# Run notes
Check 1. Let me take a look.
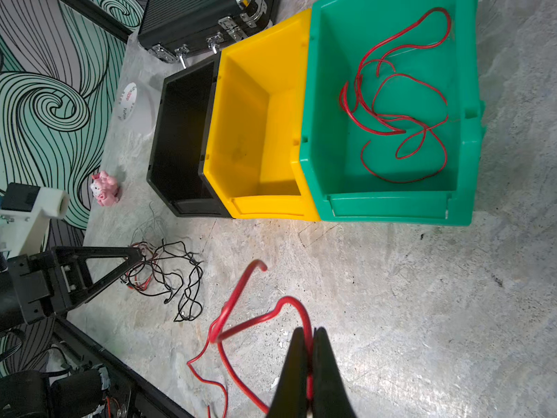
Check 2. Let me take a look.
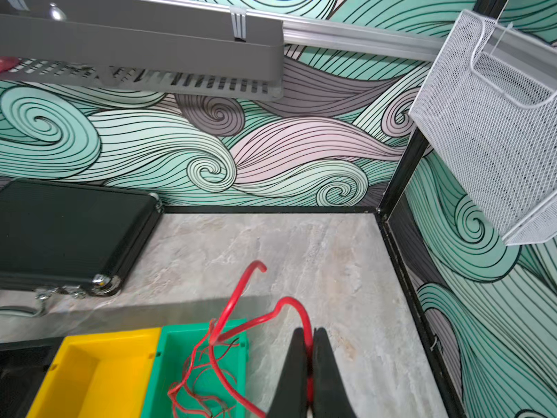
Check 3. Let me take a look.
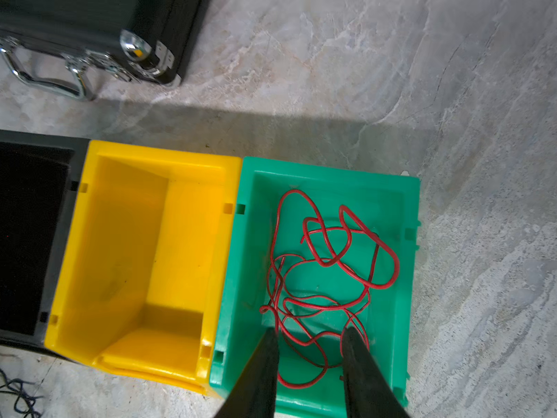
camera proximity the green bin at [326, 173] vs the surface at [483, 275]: green bin at [326, 173]
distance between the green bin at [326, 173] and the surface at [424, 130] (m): 0.136
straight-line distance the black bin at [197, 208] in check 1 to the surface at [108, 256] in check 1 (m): 0.111
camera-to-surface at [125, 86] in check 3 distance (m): 0.292
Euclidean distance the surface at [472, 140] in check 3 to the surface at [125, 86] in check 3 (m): 0.376
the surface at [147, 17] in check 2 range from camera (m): 0.348
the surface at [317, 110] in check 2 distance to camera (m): 0.481
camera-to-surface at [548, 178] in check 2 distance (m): 0.199
